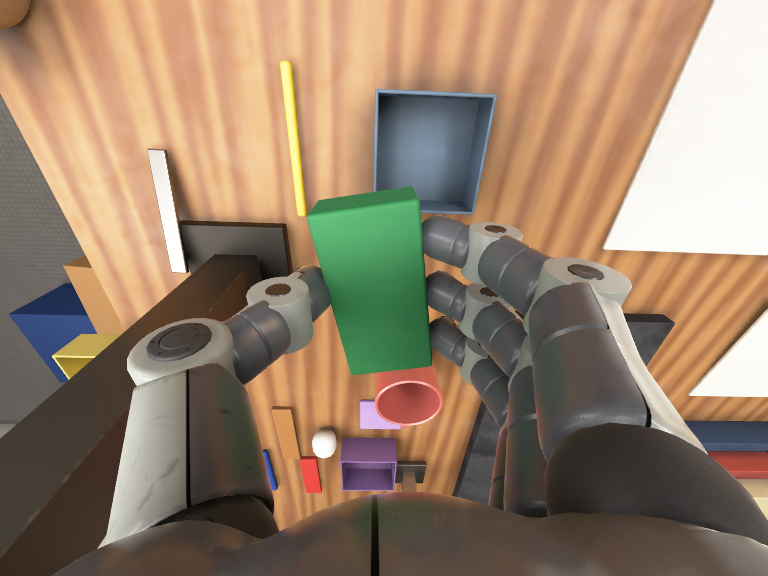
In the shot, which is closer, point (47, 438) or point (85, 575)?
point (85, 575)

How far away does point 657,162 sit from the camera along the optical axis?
307 mm

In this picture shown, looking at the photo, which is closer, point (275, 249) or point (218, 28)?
point (218, 28)

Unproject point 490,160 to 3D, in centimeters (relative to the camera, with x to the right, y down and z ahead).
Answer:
(11.2, -13.4, 30.9)

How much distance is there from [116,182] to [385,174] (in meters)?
0.29

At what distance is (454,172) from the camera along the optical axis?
30.8cm

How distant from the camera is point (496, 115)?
0.29 m

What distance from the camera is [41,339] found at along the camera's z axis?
1.10 m

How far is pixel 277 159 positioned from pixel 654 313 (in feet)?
1.74

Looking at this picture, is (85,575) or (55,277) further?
(55,277)

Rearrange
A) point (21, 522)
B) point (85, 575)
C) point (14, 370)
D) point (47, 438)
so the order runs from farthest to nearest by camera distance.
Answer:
point (14, 370) → point (47, 438) → point (21, 522) → point (85, 575)

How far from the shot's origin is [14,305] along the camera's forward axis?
4.204 feet

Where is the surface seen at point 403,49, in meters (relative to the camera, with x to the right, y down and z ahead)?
(0.017, -0.212, 0.261)

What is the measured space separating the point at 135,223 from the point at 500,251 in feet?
1.33

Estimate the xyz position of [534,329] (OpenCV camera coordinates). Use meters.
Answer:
(0.040, 0.011, 0.079)

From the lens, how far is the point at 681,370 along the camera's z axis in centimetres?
47.3

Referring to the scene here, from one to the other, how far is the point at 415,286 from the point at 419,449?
53.8 cm

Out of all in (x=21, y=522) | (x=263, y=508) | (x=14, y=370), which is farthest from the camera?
(x=14, y=370)

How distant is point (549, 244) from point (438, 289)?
27.9 cm

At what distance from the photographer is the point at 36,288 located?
1239 mm

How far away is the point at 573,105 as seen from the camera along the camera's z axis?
0.28 m

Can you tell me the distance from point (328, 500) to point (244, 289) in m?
0.61

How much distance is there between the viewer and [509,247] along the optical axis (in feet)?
0.35
